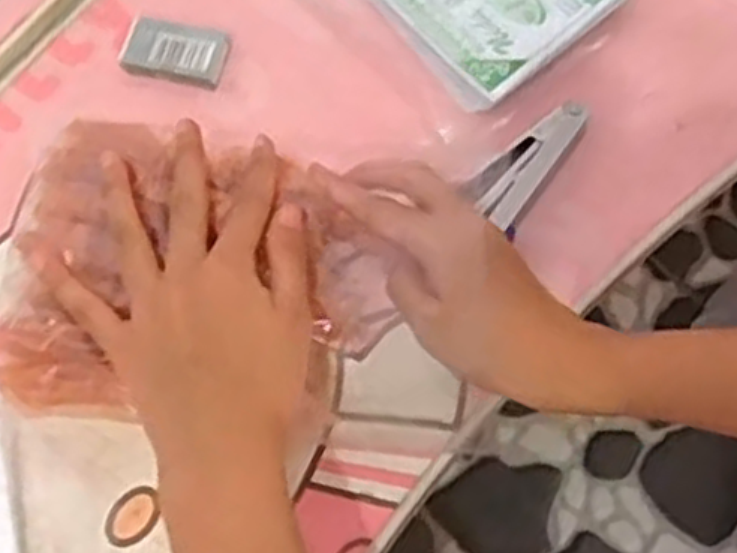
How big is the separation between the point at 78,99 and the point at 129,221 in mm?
125

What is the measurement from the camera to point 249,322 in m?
0.407

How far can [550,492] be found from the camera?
67.2 cm

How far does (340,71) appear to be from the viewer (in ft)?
1.723

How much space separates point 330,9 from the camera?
530 millimetres

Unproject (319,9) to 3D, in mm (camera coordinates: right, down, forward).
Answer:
(-24, -141, 532)

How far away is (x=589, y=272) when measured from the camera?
1.578 ft

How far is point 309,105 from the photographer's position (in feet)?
1.730

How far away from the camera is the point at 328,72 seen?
528mm

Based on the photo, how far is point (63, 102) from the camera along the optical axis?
53.9cm

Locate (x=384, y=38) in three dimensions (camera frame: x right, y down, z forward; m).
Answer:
(0.009, -0.123, 0.518)

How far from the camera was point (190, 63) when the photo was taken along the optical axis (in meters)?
0.533

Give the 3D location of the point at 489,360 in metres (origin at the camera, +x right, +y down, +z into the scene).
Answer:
(0.049, 0.033, 0.403)

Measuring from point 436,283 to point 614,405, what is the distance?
0.279 feet
